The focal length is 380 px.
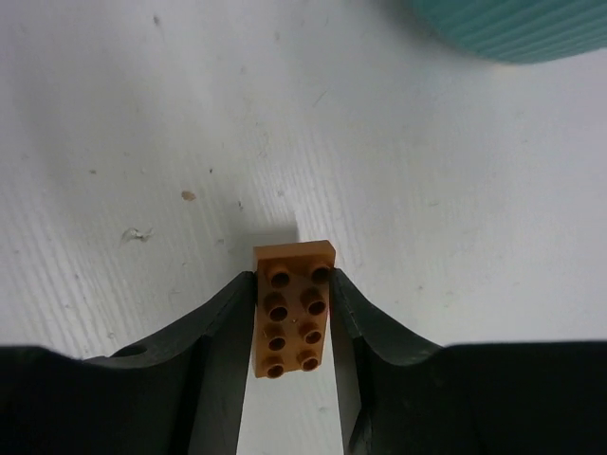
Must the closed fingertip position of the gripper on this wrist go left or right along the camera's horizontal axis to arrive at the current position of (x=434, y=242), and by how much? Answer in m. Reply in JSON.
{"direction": "right", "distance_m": 0.072}

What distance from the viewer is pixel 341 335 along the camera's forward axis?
8.3 cm

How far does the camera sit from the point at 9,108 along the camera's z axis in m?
0.136

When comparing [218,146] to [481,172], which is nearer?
[218,146]

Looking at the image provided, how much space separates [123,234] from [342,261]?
0.320ft

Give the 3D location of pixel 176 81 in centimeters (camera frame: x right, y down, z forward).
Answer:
(-5.2, -5.9, 14.9)

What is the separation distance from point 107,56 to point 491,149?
0.592 ft

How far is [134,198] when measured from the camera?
15.2 centimetres

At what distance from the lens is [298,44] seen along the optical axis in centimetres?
15.9

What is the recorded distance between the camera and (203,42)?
14.9 centimetres

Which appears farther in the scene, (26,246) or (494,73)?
(494,73)

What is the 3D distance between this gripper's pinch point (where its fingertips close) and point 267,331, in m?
0.023

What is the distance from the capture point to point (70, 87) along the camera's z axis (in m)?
0.140

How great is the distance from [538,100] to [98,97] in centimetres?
20.9

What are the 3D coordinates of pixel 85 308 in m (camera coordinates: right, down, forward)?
(-0.091, 0.033, 0.154)

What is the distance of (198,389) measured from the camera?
6.7 cm

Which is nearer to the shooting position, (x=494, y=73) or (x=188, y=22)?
(x=188, y=22)

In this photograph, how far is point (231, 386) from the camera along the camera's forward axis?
98 mm

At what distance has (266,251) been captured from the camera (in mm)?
139

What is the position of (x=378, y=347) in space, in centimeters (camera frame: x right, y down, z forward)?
(1.4, 2.3, 7.3)

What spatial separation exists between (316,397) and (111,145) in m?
0.150

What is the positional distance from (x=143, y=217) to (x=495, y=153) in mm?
173

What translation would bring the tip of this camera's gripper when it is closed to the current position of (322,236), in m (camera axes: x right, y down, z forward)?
(0.013, -0.016, 0.027)

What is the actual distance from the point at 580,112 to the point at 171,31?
0.211 meters

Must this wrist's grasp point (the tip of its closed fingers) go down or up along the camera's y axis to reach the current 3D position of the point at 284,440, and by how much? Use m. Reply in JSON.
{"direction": "down", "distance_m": 0.087}
